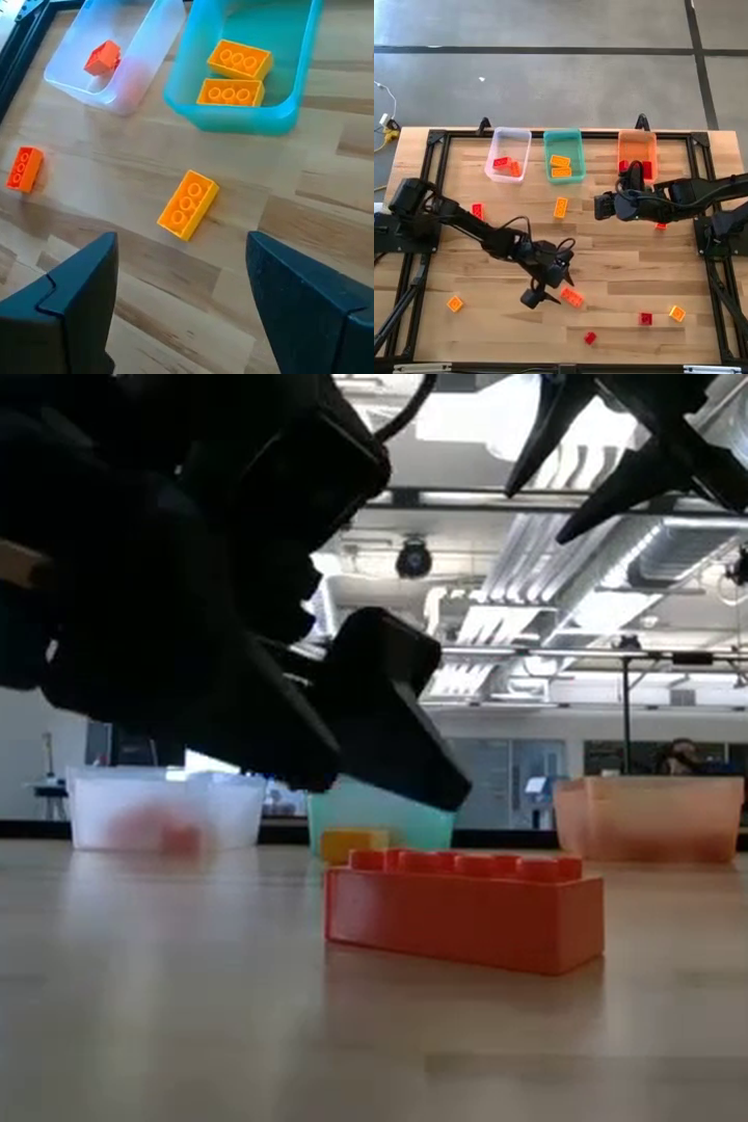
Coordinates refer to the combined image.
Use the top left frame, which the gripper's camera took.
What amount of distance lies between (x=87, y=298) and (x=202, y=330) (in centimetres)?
27.0

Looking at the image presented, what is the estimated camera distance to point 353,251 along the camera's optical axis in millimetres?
291

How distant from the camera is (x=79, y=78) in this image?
19.43 inches

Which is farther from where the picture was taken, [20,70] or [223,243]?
[20,70]

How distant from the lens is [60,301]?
0.199 ft

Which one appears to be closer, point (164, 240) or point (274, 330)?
point (274, 330)

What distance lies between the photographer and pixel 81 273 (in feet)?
0.239

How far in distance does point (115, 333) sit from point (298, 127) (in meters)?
0.281

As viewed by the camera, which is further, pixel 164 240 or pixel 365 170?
pixel 164 240

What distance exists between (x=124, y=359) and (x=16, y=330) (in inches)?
13.11

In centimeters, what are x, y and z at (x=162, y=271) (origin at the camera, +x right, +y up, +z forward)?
(-2.6, -8.8, 34.9)

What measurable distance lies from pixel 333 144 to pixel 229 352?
0.693 ft

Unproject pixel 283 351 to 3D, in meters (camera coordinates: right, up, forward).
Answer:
(0.024, -0.041, 0.086)

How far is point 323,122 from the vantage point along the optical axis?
0.339 metres

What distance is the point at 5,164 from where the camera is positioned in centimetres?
51.3

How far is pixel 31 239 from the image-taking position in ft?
1.432

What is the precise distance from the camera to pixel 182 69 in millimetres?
365

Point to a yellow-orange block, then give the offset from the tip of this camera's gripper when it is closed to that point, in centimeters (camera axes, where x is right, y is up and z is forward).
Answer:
[188, 204], offset (0.1, 0.1, 23.9)
